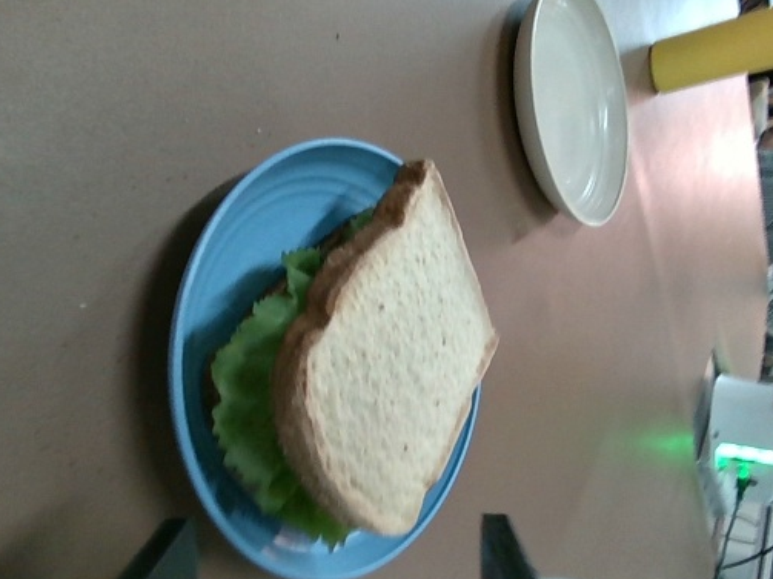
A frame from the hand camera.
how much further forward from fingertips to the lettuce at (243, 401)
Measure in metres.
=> That'd be 0.062 m.
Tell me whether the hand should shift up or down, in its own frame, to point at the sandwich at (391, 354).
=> Move the gripper up.
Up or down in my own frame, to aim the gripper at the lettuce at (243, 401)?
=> It's up.
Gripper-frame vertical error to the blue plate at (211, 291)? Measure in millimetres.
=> It's 65 mm up in the gripper's frame.
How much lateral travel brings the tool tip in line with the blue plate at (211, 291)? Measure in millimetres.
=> It's 56 mm to the left.
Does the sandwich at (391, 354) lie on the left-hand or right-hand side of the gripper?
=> For the sandwich at (391, 354), it's right.
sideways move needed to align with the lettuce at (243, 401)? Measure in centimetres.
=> 4.0 cm to the left, more or less.
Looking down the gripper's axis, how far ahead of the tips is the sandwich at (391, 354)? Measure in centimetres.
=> It's 7.8 cm.
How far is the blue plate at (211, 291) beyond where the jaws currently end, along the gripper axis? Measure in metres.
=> Roughly 0.079 m ahead of the tips.
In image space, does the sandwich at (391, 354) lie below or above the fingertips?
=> The sandwich at (391, 354) appears above the fingertips in the photo.
